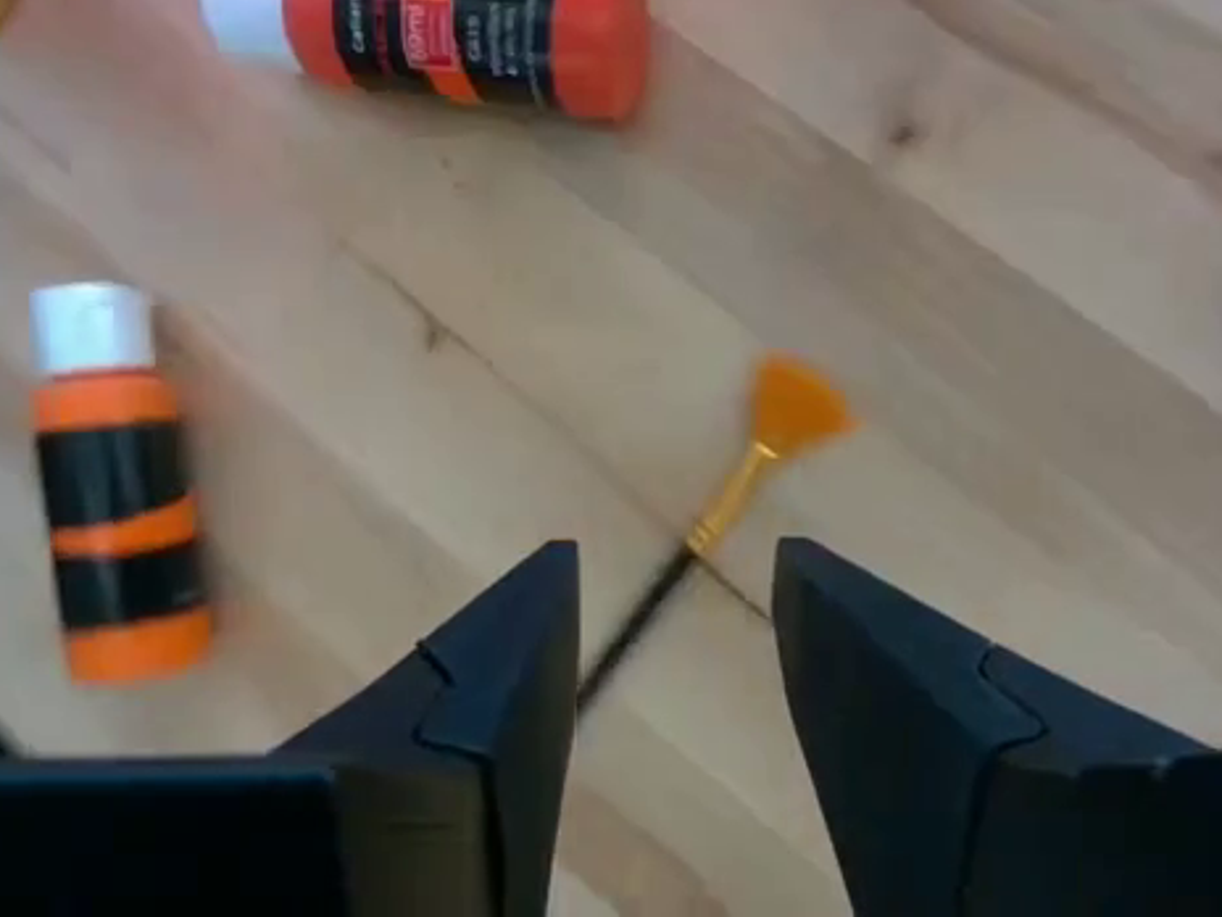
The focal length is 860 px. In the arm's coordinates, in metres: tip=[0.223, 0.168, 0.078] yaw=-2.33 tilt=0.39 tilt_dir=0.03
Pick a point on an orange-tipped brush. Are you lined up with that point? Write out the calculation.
Orange-tipped brush: at (804, 415)
Where the gripper would land: (772, 486)
Error right in the picture ≈ 0.007 m
Error up in the picture ≈ 0.016 m
Picture right, in the arm's axes = (cos(yaw), sin(yaw)) = (cos(-2.33), sin(-2.33)) = (-0.688, -0.725)
Picture up, in the arm's axes = (-sin(yaw), cos(yaw)) = (0.725, -0.688)
Move = error right × picture right + error up × picture up = 0.007 × (-0.688, -0.725) + 0.016 × (0.725, -0.688) = (0.007, -0.016) m
Goal = tip + move = (0.223, 0.168) + (0.007, -0.016) = (0.230, 0.152) m
Length of the move = √(0.007² + (-0.016)²) = 0.017 m
Lined up (within 0.02 m)? 0.017 < 0.02, so yes
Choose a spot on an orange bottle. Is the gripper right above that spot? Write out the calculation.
Orange bottle: at (106, 407)
Where the gripper would land: (772, 486)
Error right in the picture ≈ -0.157 m
Error up in the picture ≈ 0.016 m
Picture right, in the arm's axes = (cos(yaw), sin(yaw)) = (cos(-2.33), sin(-2.33)) = (-0.688, -0.725)
Picture up, in the arm's axes = (-sin(yaw), cos(yaw)) = (0.725, -0.688)
Move = error right × picture right + error up × picture up = -0.157 × (-0.688, -0.725) + 0.016 × (0.725, -0.688) = (0.120, 0.103) m
Goal = tip + move = (0.223, 0.168) + (0.120, 0.103) = (0.343, 0.271) m
Length of the move = √(0.120² + 0.103²) = 0.158 m
Lined up (within 0.02 m)? 0.158 ≥ 0.02, so no
